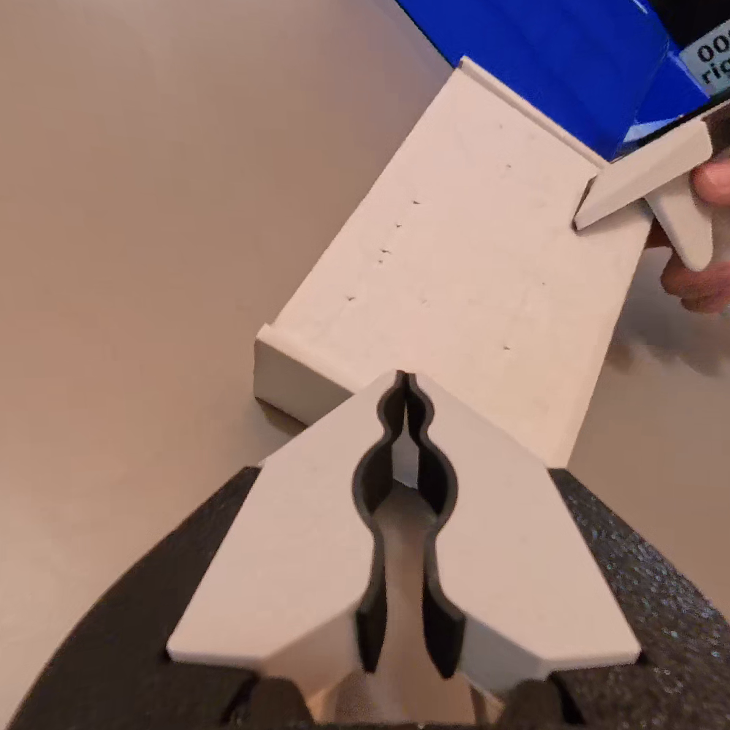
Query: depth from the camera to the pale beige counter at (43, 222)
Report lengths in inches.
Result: Somewhere near 8.2in.
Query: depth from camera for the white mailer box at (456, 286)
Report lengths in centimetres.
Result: About 17.6cm from the camera.
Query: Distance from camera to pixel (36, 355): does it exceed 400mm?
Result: no
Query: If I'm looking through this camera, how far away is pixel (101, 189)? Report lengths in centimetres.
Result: Estimated at 22.5cm.
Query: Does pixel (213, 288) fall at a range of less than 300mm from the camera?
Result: yes
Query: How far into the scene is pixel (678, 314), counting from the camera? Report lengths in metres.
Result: Approximately 0.330m.
